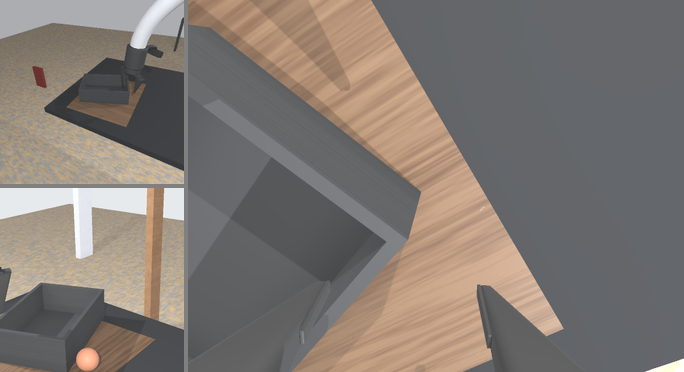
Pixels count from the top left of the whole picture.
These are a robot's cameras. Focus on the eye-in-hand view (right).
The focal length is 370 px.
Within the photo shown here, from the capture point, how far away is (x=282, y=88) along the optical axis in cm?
21.1

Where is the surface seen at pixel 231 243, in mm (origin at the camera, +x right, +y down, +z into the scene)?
(-136, 38, 248)

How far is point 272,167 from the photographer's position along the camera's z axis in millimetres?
230

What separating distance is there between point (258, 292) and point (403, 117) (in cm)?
15.9

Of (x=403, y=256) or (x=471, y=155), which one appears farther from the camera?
(x=403, y=256)

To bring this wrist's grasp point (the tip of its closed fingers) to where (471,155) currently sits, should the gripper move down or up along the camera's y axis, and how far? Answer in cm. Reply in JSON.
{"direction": "up", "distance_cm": 6.0}

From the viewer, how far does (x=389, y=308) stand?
10.30 inches

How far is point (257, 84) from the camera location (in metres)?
0.192

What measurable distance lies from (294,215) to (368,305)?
0.082m

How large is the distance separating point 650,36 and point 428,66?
120 millimetres

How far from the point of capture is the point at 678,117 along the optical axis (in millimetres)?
212

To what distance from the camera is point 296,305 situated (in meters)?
0.128

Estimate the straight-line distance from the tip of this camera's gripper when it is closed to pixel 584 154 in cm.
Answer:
13.7

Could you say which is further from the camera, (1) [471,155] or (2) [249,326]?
(1) [471,155]

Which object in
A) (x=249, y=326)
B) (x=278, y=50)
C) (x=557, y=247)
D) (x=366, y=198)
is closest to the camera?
(x=249, y=326)

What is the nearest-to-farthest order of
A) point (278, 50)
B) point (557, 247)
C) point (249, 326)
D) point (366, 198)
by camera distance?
point (249, 326), point (366, 198), point (278, 50), point (557, 247)

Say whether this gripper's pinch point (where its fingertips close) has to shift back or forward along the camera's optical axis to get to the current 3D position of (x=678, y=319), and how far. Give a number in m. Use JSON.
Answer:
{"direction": "forward", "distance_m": 0.102}

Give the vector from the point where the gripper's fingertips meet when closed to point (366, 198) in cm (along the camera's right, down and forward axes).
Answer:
(-1.9, -3.6, 2.4)

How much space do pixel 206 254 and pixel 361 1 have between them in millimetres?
192

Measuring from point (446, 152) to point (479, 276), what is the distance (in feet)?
0.287

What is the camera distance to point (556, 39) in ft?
0.664

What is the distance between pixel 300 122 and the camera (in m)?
0.191

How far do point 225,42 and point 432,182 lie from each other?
0.140 metres

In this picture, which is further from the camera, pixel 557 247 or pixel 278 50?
pixel 557 247

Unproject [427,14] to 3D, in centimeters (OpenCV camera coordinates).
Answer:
(-0.5, -9.2, 20.2)

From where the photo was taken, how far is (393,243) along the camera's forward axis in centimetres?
17.1

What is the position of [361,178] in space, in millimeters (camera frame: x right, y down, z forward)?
(-37, -4, 189)
